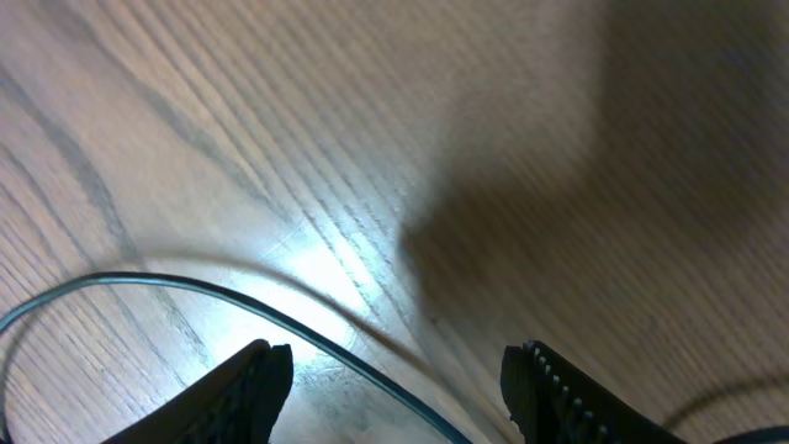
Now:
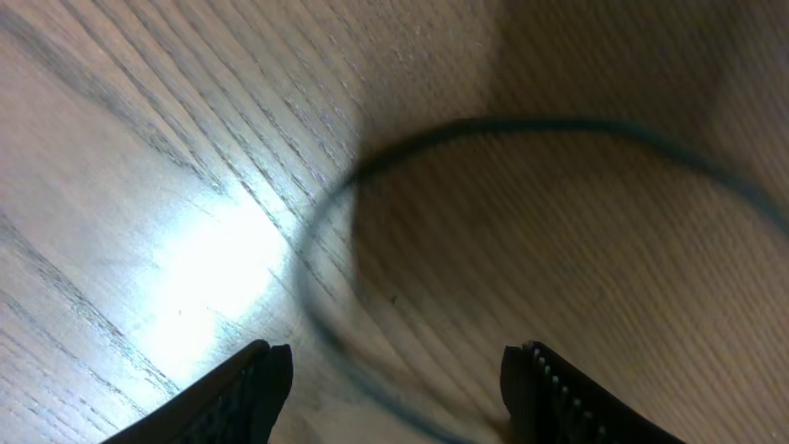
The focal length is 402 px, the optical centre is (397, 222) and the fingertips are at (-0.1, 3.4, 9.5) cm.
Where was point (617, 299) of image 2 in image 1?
[672, 330]
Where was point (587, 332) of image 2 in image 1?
[642, 367]
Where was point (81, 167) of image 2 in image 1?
[185, 199]
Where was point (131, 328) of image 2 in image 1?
[209, 338]
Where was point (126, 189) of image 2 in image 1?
[215, 216]
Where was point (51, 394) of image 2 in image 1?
[144, 392]
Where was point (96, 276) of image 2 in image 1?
[187, 290]
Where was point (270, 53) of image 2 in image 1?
[330, 106]
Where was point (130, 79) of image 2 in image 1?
[224, 131]
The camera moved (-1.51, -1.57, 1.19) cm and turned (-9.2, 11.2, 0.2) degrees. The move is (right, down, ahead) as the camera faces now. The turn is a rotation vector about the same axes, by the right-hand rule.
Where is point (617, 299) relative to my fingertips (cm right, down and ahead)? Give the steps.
Same point in image 1: (672, 330)
Lens distortion: small
Corrected for the turn = (672, 330) rotated by (9.2, -11.2, -0.2) degrees = (564, 255)
Disparity in x = 564 - 617 = -53 px
Pixels from centre = 564 - 397 = 167 px
Depth = (focal length * move right - pixels from centre * move ahead) / disparity = (402 * (-1.51) - 167 * 1.19) / (-53) = (-607.02 - 198.73) / (-53) = -805.75 / (-53) = 15.2 cm
Right of the camera = (x - centre x) * depth / focal length = (617 - 397) * 15.2 / 402 = 8.3 cm
Down from the camera = (y - centre y) * depth / focal length = (299 - 222) * 15.2 / 402 = 2.9 cm
From the fingertips = (right, down, depth) - fingertips = (8.3, 2.9, 15.2) - (-0.1, 3.4, 9.5) = (8.4, -0.5, 5.7) cm
Between the fingers? no
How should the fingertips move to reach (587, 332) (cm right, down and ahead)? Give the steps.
Same point in image 1: (642, 367)
Lens distortion: small
Corrected for the turn = (642, 367) rotated by (9.2, -11.2, -0.2) degrees = (538, 287)
Disparity in x = 538 - 587 = -49 px
Pixels from centre = 538 - 397 = 141 px
Depth = (focal length * move right - pixels from centre * move ahead) / disparity = (402 * (-1.51) - 141 * 1.19) / (-49) = (-607.02 - 167.79) / (-49) = -774.81 / (-49) = 15.8 cm
Right of the camera = (x - centre x) * depth / focal length = (587 - 397) * 15.8 / 402 = 7.5 cm
Down from the camera = (y - centre y) * depth / focal length = (332 - 222) * 15.8 / 402 = 4.3 cm
From the fingertips = (right, down, depth) - fingertips = (7.5, 4.3, 15.8) - (-0.1, 3.4, 9.5) = (7.6, 0.9, 6.3) cm
Between the fingers? no
